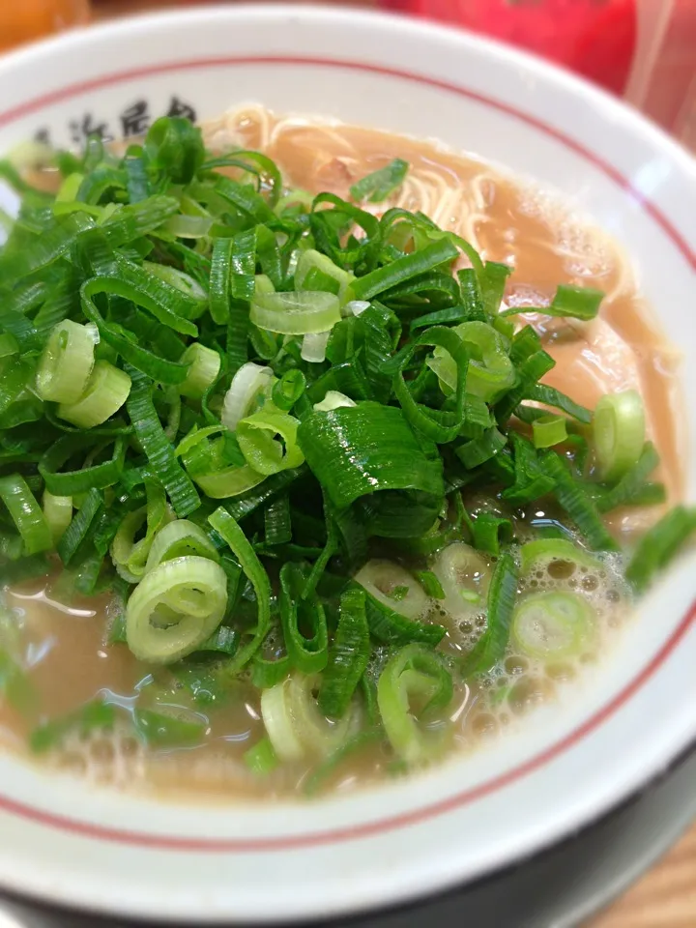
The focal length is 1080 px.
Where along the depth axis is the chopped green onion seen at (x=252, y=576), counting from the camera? about 181mm
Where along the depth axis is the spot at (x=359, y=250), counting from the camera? about 213mm
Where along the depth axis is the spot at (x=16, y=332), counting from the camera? about 191mm
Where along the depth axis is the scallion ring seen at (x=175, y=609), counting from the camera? about 181mm
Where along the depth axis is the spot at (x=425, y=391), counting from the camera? about 193mm
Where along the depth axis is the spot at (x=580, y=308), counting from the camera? about 226mm
